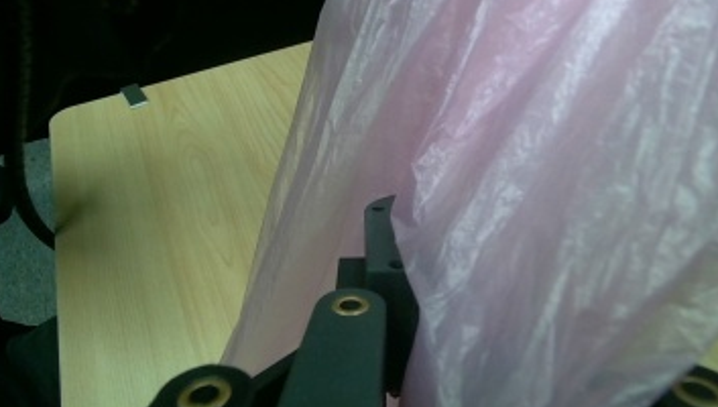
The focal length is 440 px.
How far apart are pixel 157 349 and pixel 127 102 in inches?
13.12

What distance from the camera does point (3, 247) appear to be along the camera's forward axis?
1278 millimetres

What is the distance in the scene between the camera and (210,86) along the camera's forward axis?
0.53 metres

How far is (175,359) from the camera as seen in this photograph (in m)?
0.30

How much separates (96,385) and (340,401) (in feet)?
0.99

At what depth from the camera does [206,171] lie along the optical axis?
16.82 inches

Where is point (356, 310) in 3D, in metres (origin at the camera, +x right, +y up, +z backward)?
(0.000, -0.017, -0.072)

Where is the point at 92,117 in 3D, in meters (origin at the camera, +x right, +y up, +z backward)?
(-0.298, 0.097, -0.499)

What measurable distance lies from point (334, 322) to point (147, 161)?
0.43 m

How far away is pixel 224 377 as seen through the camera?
0.197 feet

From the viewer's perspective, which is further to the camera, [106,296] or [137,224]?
[137,224]

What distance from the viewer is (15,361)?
14.64 inches

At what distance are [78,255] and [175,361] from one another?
0.14m

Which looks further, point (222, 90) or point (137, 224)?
point (222, 90)

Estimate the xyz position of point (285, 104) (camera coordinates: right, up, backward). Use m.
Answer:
(-0.082, 0.111, -0.500)

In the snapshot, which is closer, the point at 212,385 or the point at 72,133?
the point at 212,385

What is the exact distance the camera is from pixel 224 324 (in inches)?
12.28

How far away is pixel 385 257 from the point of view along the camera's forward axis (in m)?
0.09

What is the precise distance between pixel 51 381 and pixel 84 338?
3.12 inches

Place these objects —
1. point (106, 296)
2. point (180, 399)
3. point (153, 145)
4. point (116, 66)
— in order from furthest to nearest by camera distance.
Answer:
point (153, 145) > point (106, 296) > point (116, 66) > point (180, 399)

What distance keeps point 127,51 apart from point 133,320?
18.3 cm

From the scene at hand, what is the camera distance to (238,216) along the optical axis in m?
0.38

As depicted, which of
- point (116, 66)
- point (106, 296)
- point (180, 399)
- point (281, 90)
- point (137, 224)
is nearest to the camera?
point (180, 399)
